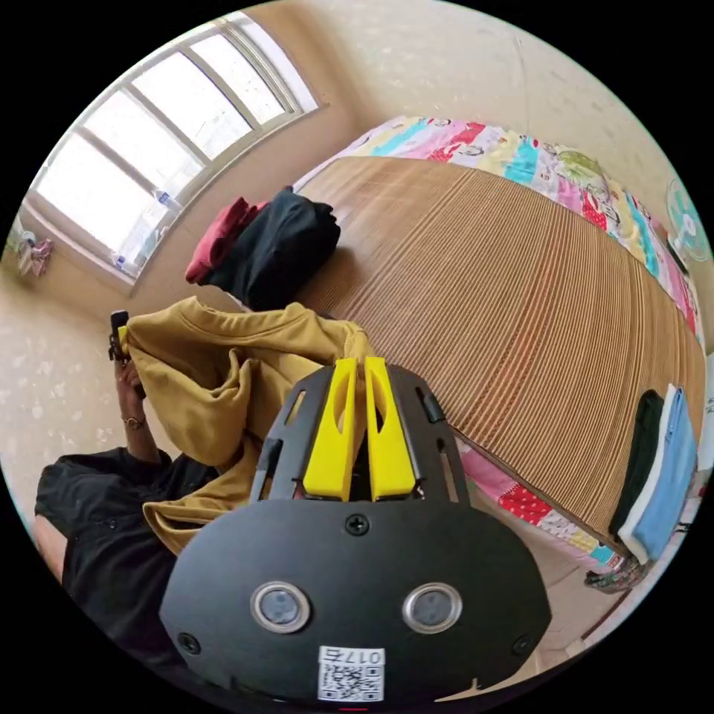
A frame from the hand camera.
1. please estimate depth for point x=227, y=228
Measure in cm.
49.7 centimeters
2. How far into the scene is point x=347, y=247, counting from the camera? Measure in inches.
23.0 inches
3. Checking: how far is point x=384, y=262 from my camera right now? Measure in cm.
52.1 centimeters
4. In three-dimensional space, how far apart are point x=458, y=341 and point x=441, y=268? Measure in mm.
197 millimeters
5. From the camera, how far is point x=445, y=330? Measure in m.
0.417 meters
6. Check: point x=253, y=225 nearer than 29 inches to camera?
yes
